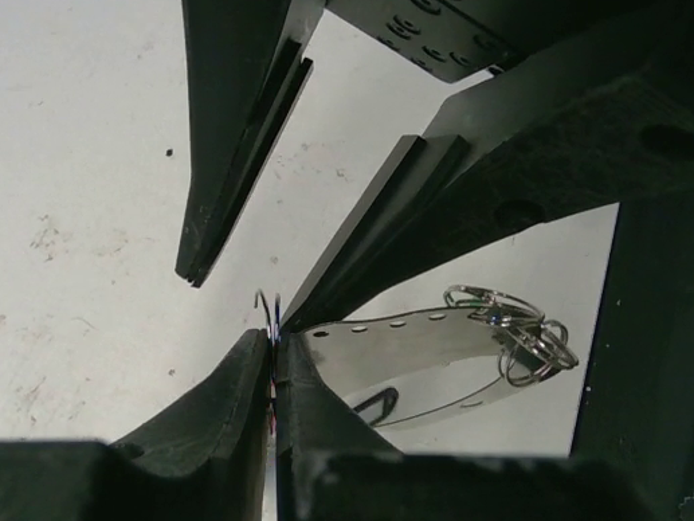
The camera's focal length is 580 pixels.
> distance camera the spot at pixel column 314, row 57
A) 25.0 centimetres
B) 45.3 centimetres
B
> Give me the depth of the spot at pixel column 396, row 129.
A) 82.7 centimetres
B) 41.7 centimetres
B
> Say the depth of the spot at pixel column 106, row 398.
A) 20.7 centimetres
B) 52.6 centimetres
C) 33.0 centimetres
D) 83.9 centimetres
C
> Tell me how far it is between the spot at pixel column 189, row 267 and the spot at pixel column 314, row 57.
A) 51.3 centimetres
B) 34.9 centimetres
B
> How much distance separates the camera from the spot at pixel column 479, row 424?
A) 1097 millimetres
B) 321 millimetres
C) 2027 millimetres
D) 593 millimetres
B
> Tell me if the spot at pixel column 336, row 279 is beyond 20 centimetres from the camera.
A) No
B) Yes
A
